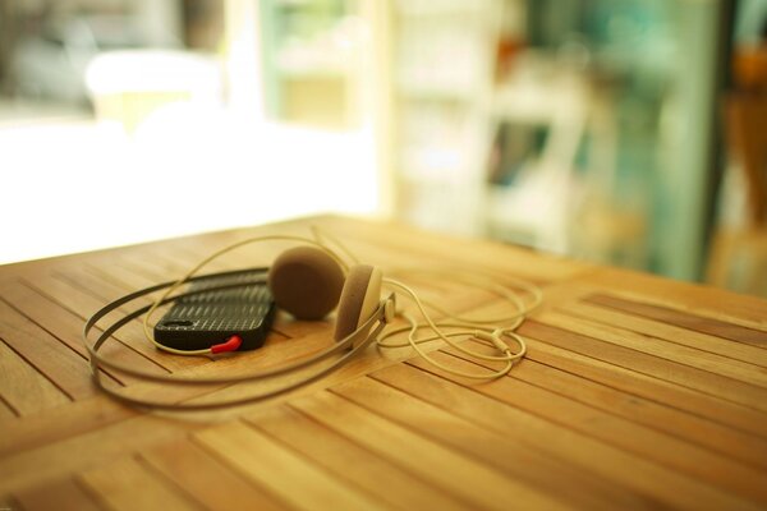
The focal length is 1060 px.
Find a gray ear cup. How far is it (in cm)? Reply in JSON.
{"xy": [358, 299], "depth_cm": 67.6}
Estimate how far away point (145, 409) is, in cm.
61.2
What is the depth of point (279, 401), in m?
0.618
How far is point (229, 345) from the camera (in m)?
0.681
